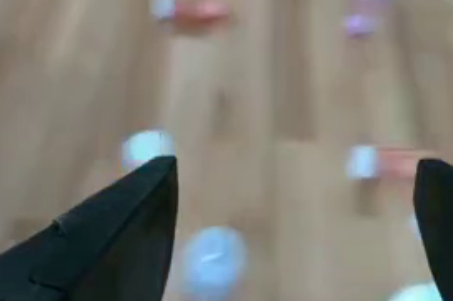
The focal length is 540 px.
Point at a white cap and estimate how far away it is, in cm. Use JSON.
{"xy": [149, 138], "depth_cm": 35.7}
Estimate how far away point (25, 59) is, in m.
0.456
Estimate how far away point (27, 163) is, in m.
0.396
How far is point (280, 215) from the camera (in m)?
0.406
